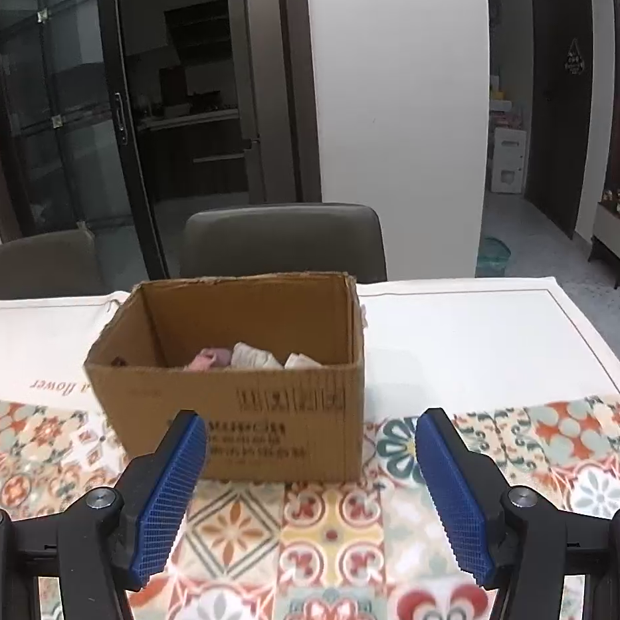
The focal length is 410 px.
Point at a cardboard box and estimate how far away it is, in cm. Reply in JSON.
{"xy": [237, 408], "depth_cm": 30.7}
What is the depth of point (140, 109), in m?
3.199
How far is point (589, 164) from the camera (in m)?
2.077
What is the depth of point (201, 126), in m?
3.053
